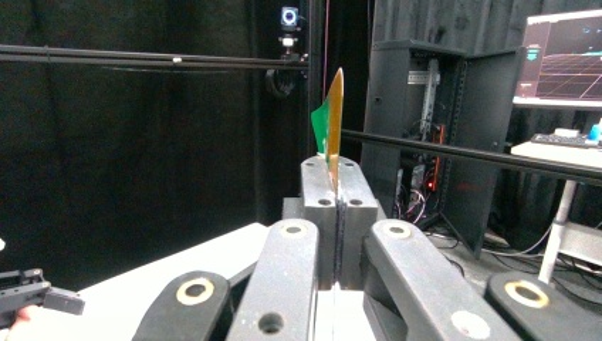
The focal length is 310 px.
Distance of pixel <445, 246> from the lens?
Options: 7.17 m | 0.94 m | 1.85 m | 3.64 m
1.85 m
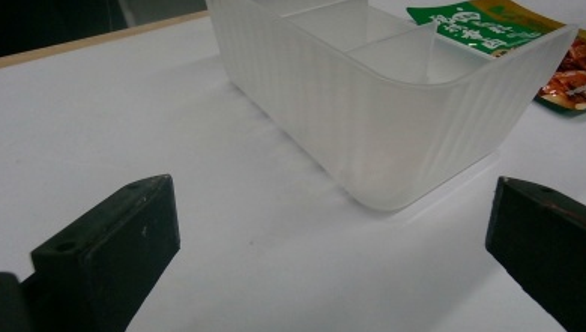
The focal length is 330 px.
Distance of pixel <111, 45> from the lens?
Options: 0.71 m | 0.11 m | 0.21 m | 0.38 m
0.38 m
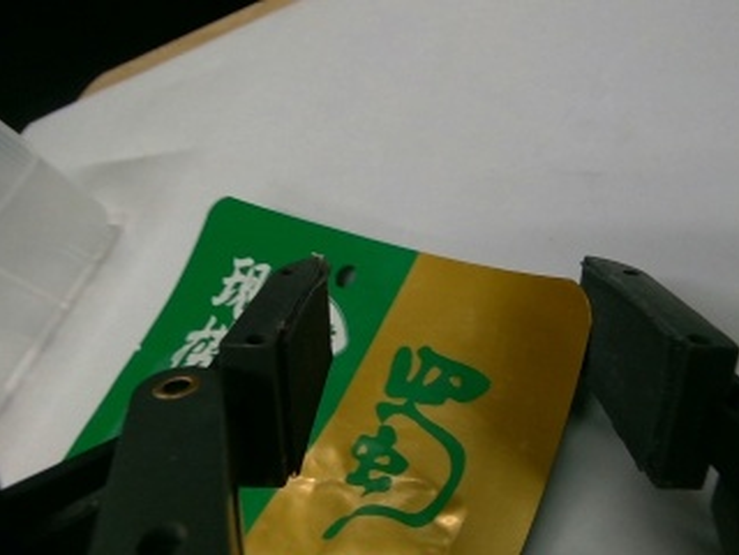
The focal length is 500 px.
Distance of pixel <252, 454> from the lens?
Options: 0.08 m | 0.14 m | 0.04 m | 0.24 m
0.08 m
